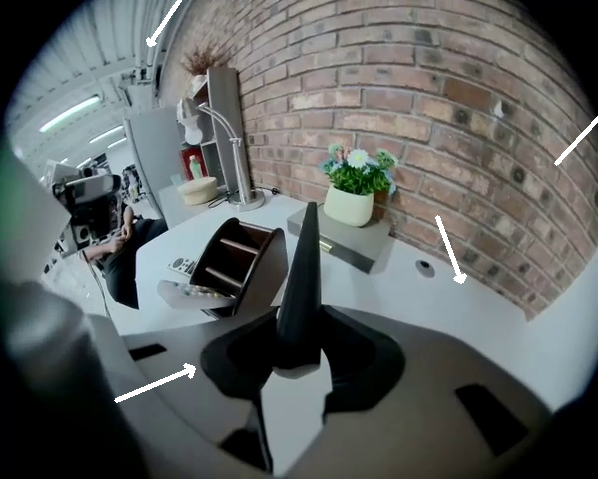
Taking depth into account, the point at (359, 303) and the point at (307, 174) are 42.5 cm apart.
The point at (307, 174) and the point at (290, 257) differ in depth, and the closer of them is the point at (290, 257).
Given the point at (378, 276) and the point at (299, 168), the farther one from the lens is the point at (299, 168).
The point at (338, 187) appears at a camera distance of 32.4 cm.
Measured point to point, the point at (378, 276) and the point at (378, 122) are 36.2 cm apart.
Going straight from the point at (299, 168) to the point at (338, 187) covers 22.6 cm.
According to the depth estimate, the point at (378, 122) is 25.9 cm from the camera.
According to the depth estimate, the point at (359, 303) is 24.1 cm from the camera.
